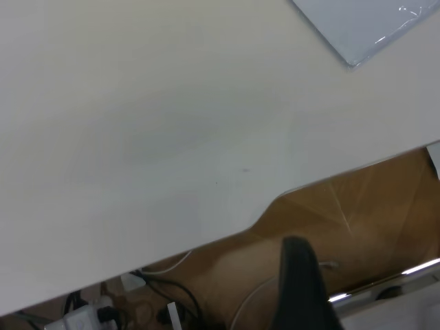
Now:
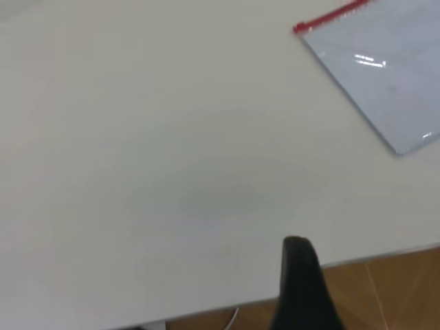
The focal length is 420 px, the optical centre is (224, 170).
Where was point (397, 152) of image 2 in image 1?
[348, 64]
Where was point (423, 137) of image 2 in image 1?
[376, 42]
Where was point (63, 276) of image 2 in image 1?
[12, 242]
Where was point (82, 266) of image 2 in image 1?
[30, 229]
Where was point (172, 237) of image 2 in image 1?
[123, 185]
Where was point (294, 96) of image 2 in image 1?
[236, 10]
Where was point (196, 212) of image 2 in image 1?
[145, 156]
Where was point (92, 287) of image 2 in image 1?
[45, 249]
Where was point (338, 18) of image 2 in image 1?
out of view
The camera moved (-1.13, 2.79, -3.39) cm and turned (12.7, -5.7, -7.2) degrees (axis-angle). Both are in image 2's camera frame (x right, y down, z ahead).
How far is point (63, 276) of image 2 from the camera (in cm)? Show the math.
Same point in image 1: (12, 242)
Lens distortion: small
Without the rotation = (12, 242) rotated by (-12.7, 5.7, 7.2) degrees = (39, 312)
Disparity in y = 312 - 276 = 36 px
Pixels from centre = 312 - 170 = 142 px
Depth = (focal length * move down - pixels from centre * move ahead) / disparity = (420 * 2.79 - 142 * (-3.39)) / 36 = (1171.8 - (-481.38)) / 36 = 1653.18 / 36 = 45.9 cm
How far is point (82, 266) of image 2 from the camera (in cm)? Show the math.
Same point in image 1: (30, 229)
Lens distortion: small
Without the rotation = (30, 229) rotated by (-12.7, 5.7, 7.2) degrees = (59, 301)
Disparity in y = 301 - 266 = 35 px
Pixels from centre = 301 - 170 = 131 px
Depth = (focal length * move down - pixels from centre * move ahead) / disparity = (420 * 2.79 - 131 * (-3.39)) / 35 = (1171.8 - (-444.09)) / 35 = 1615.89 / 35 = 46.2 cm
